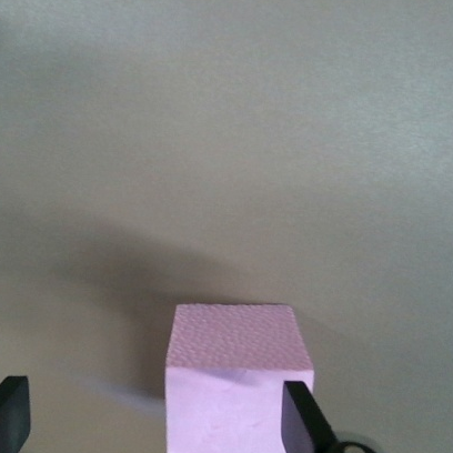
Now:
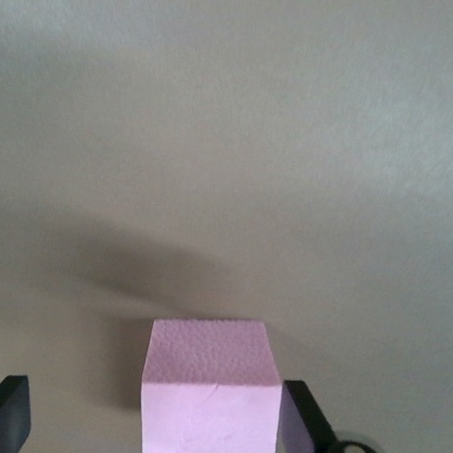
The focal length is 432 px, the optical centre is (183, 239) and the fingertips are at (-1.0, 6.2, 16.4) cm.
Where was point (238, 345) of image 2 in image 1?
[265, 330]
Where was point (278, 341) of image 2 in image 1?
[307, 326]
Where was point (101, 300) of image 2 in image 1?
[119, 290]
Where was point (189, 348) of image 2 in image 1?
[214, 332]
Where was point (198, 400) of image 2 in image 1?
[225, 385]
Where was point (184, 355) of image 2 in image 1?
[210, 339]
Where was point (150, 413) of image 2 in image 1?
[175, 399]
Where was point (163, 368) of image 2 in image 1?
[188, 352]
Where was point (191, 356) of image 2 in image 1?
[217, 341]
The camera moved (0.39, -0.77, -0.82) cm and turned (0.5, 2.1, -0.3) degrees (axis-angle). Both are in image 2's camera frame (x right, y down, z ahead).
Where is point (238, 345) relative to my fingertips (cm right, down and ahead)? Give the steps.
Same point in image 1: (265, 330)
Lens distortion: small, but there's too little parallax to triangulate reliably
Depth ≈ 20.8 cm
Right of the camera = (x − centre x) × depth / focal length = (238 − 183) × 20.8 / 432 = 2.6 cm
Down from the camera = (y − centre y) × depth / focal length = (345 − 239) × 20.8 / 432 = 5.1 cm
From the fingertips = (right, down, depth) − fingertips = (2.6, 5.1, 20.8) − (-1.0, 6.2, 16.4) = (3.6, -1.1, 4.4) cm
Between the fingers? no
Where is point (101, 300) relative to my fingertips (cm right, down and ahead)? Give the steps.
Same point in image 1: (119, 290)
Lens distortion: small
Corrected for the turn = (119, 290) rotated by (-0.5, -2.1, 0.3) degrees = (102, 294)
Shift in y = 294 − 300 = -6 px, too small to triangulate
Depth ≈ 23.4 cm
Right of the camera = (x − centre x) × depth / focal length = (101 − 183) × 23.4 / 432 = -4.4 cm
Down from the camera = (y − centre y) × depth / focal length = (300 − 239) × 23.4 / 432 = 3.3 cm
From the fingertips = (right, down, depth) − fingertips = (-4.4, 3.3, 23.4) − (-1.0, 6.2, 16.4) = (-3.4, -2.9, 7.0) cm
Between the fingers? no
